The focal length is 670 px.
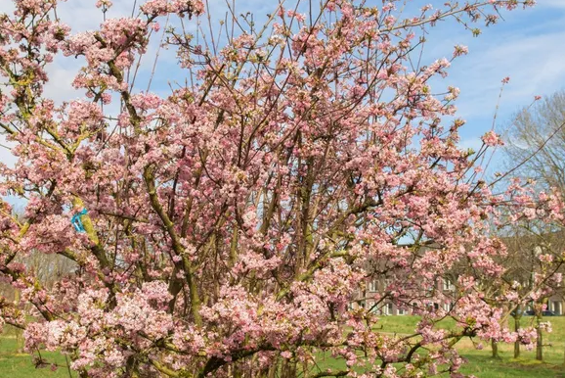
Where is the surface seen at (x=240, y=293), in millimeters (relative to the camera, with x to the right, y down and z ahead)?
(-329, 823, 5216)

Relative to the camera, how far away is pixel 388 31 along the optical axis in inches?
259

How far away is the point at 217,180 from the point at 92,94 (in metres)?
1.23

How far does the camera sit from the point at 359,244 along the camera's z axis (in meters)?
5.66

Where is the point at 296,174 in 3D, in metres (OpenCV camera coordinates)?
(0.14, -0.14, 6.51)

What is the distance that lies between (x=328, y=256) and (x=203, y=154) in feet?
5.03

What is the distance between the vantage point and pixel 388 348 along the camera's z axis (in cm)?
507

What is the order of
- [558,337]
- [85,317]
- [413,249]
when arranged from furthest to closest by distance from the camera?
[558,337]
[413,249]
[85,317]

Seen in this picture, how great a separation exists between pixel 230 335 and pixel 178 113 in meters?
1.67

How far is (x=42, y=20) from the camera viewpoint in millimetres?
6088

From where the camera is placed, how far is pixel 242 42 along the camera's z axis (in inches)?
239

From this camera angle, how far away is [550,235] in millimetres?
23842

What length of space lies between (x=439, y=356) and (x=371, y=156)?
1903mm

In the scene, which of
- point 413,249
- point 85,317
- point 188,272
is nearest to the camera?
point 85,317

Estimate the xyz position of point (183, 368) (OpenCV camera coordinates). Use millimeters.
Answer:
(-742, 1340, 4896)

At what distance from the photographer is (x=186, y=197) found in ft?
19.0

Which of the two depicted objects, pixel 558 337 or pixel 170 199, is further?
pixel 558 337

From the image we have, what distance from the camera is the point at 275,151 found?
238 inches

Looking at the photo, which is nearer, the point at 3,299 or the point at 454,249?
the point at 3,299

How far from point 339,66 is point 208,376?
319 cm

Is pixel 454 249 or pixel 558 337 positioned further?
pixel 558 337

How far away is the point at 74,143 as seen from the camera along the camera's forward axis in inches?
207

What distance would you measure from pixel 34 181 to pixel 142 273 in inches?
50.4
